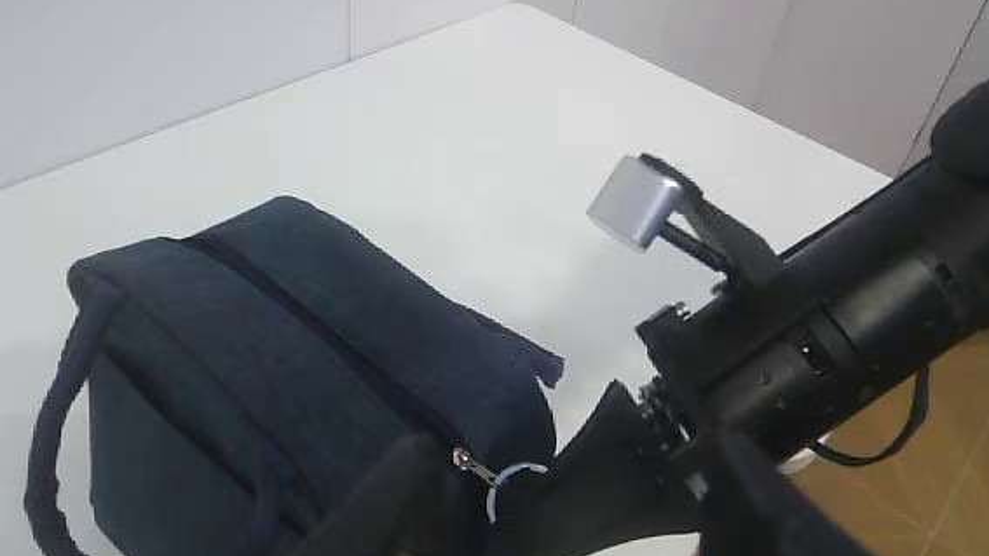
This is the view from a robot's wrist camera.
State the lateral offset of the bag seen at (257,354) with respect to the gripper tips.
left: 12.0 cm
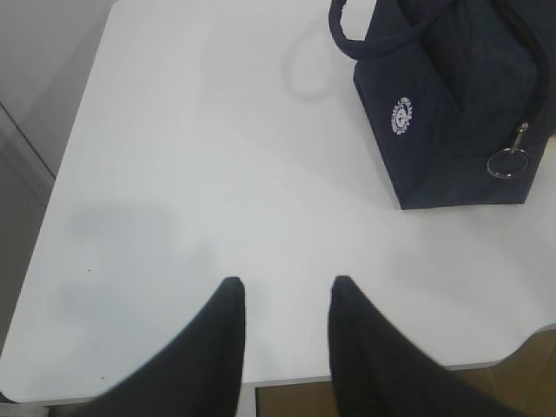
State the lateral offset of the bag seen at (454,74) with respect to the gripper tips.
right: 12.7 cm
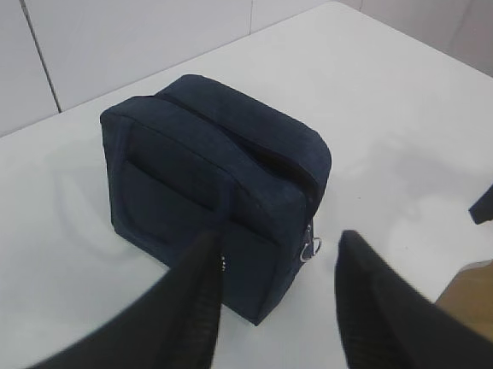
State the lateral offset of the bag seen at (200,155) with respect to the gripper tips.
left: 6.7 cm
